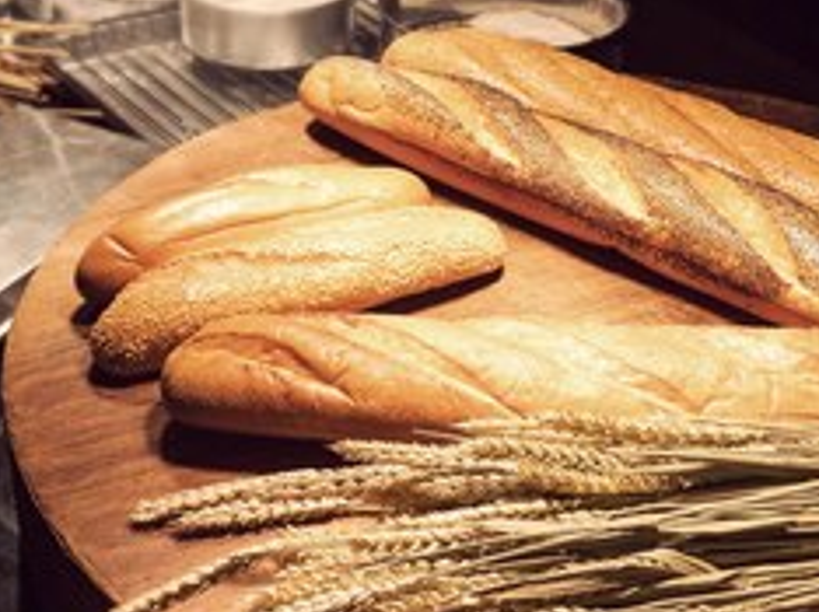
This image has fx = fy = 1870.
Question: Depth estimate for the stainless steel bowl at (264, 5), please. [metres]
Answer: About 1.356 metres

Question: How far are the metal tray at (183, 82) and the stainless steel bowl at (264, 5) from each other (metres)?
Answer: About 0.081 metres

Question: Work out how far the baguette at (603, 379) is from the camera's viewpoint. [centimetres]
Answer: About 96.9 centimetres

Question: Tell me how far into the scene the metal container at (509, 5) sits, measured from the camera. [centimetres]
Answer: About 140.1 centimetres

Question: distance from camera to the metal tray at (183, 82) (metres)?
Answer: About 1.359 metres

